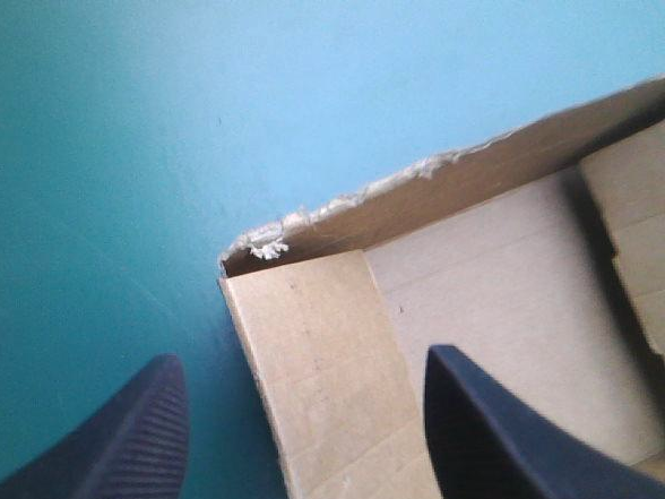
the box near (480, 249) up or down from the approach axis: Down.
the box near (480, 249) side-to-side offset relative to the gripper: Right 4.4 in.
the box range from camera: 13.5 in.
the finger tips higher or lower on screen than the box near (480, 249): Lower.
